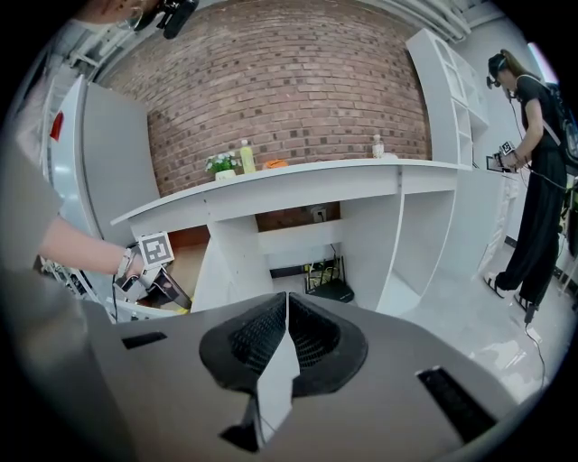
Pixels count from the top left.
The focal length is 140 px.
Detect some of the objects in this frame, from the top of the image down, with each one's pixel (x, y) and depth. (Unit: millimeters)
clear plastic bottle: [377, 150], 684 mm
yellow-green bottle: [247, 156], 676 mm
orange object: [275, 163], 706 mm
potted plant: [223, 165], 668 mm
white wall socket: [319, 214], 895 mm
black router: [337, 289], 764 mm

